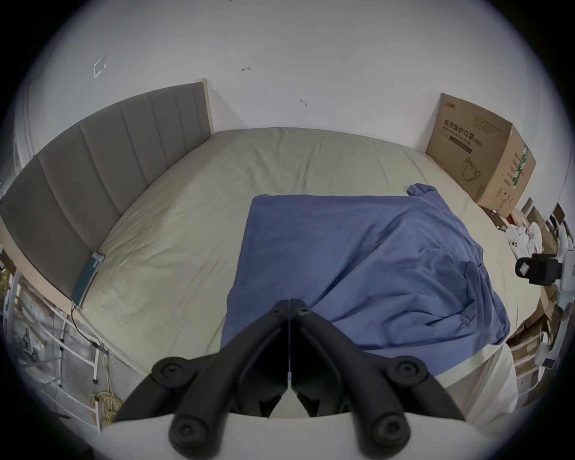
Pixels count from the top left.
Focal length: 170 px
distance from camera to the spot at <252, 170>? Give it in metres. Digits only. 0.509
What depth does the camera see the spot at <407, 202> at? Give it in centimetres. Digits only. 39.5
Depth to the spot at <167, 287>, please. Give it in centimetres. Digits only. 24.2
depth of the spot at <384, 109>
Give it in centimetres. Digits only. 75.8
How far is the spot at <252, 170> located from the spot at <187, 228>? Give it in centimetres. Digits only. 27.5
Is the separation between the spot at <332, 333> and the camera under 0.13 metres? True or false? True
